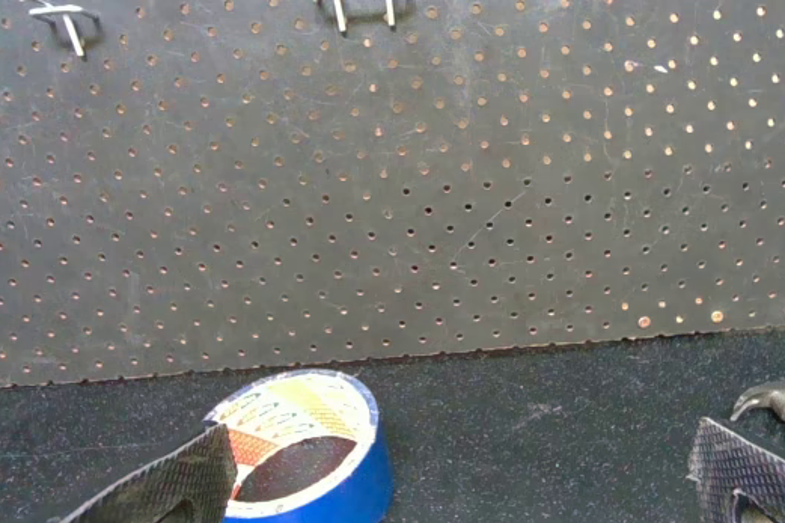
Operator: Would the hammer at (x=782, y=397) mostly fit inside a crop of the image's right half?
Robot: yes
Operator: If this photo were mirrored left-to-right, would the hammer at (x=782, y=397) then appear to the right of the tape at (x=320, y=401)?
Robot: no
